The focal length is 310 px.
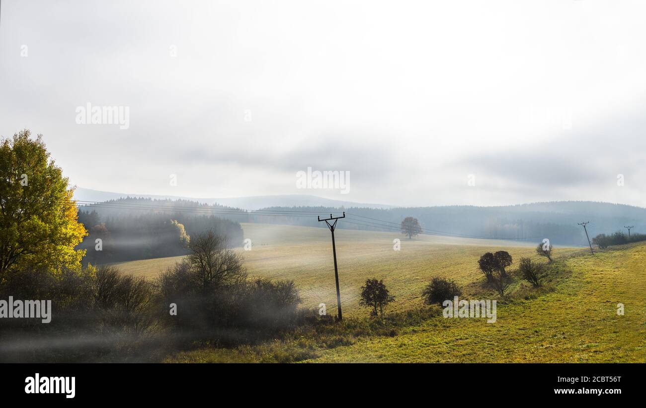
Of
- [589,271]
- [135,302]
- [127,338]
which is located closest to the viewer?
[127,338]

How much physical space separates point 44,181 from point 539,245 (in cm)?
8885

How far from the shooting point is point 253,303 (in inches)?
1234

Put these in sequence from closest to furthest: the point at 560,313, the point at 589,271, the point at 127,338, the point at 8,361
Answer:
the point at 8,361
the point at 127,338
the point at 560,313
the point at 589,271

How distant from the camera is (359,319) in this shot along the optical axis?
120 ft

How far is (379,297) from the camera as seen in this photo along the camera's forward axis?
4222 cm

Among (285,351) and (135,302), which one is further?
(135,302)

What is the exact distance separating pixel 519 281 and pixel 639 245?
136 ft

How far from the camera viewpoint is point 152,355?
67.8ft

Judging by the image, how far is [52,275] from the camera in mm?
25219

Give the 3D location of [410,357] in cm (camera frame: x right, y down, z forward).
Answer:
(630, 1103, 2198)

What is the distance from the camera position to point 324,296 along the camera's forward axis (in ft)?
173

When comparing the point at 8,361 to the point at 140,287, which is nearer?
the point at 8,361

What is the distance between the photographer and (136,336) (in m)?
23.9

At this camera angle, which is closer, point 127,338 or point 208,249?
point 127,338

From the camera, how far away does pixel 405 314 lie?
37000 millimetres

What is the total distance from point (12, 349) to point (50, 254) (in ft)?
28.2

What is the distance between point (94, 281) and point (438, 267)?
6844 cm

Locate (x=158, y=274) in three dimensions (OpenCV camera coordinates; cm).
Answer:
(-3486, 1487, 6494)

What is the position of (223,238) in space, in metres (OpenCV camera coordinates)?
(-13.17, 4.60, 40.44)

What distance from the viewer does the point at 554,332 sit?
26.4 meters

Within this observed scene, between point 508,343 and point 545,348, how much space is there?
8.57ft
